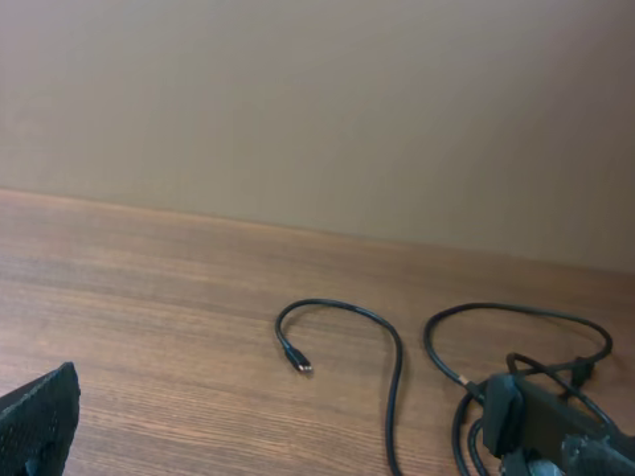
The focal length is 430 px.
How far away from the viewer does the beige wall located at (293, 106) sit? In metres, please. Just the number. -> 0.571
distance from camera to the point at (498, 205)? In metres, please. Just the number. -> 0.620
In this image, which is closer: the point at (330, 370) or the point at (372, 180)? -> point at (330, 370)
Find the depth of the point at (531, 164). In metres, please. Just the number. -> 0.594
